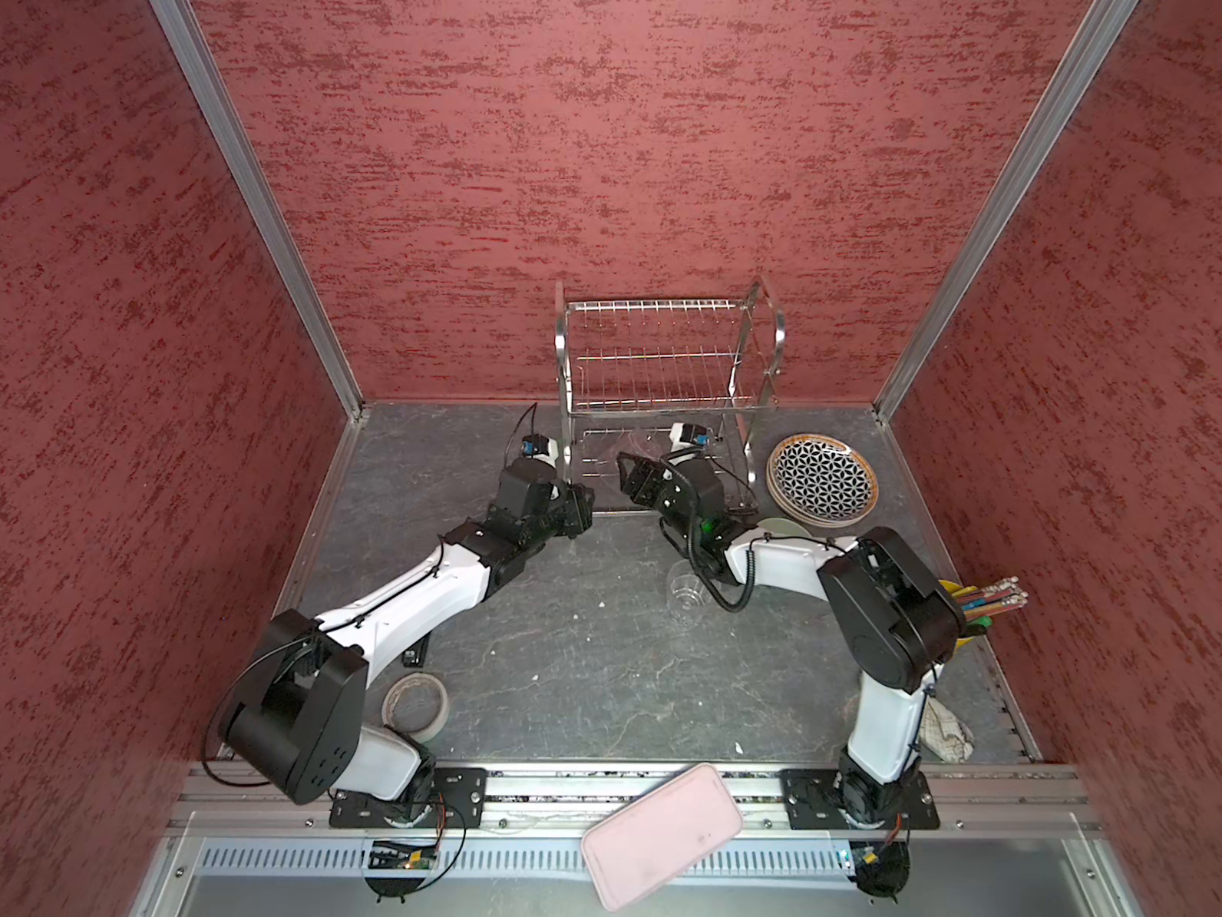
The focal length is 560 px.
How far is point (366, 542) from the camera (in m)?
1.022
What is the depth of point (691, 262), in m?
0.994
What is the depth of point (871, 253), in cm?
98.5
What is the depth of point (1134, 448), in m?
0.696
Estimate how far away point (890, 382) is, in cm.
119.9
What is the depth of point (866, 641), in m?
0.519
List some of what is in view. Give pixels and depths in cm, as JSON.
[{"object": "white patterned plate", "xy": [807, 474], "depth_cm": 109.0}, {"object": "coloured pens bundle", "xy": [1008, 587], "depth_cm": 77.3}]
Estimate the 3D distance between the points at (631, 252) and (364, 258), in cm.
47.6
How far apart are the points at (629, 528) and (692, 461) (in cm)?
30.7
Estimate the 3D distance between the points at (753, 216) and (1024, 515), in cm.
64.5
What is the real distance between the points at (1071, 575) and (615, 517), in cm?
69.0
